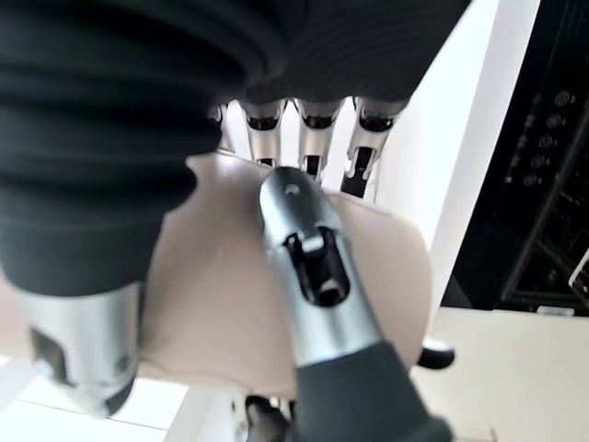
I need to know which of the point at (312, 68) and the point at (411, 278) is farther from the camera.
the point at (411, 278)
How far does the camera sit from the point at (220, 150)?
99 mm
How much depth separates the point at (63, 295) from the point at (259, 270)?
31 mm
Distance of the point at (181, 174) from the lens?
60 mm
How far would I have to move to get from the point at (181, 174) to the point at (63, 295) in a straight line?
36 mm
Any idea how far the point at (259, 270) is from the point at (220, 150)?
43 mm
Tell me how far into the scene the point at (421, 249) sits, measured from the camera.
109 mm
